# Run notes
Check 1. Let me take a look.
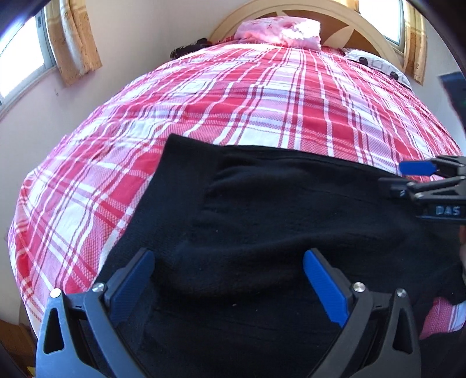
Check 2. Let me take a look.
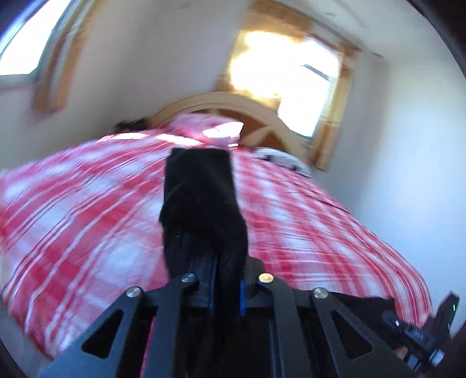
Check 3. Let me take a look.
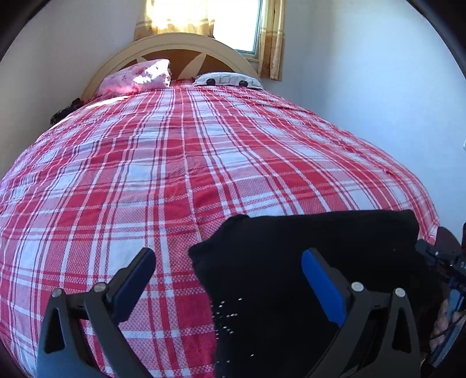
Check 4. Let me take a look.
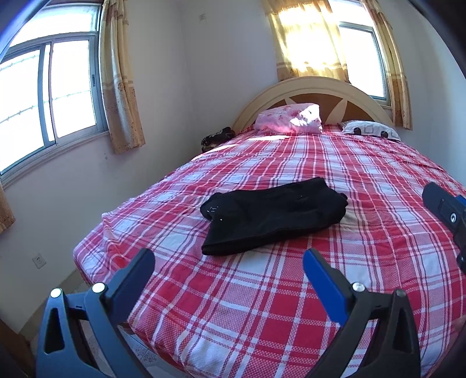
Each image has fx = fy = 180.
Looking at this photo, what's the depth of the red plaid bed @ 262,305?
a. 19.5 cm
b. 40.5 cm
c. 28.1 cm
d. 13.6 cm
a
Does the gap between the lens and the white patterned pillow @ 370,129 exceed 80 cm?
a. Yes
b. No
a
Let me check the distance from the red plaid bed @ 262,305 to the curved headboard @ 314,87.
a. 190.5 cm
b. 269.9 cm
a
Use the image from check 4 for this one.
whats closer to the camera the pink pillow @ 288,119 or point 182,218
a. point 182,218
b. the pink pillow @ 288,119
a
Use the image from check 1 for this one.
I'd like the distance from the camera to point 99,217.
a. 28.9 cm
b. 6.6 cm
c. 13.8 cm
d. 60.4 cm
c
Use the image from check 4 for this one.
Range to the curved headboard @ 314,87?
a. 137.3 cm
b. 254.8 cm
a
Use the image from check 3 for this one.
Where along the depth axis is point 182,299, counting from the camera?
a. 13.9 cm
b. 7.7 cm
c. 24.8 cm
a
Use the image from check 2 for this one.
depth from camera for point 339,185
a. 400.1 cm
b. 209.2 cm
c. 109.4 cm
b
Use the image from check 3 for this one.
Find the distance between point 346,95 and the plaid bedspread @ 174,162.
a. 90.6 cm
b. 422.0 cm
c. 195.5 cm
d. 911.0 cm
c
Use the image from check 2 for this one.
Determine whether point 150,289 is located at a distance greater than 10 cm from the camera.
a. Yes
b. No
a
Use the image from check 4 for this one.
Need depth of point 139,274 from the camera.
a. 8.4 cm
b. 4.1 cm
a
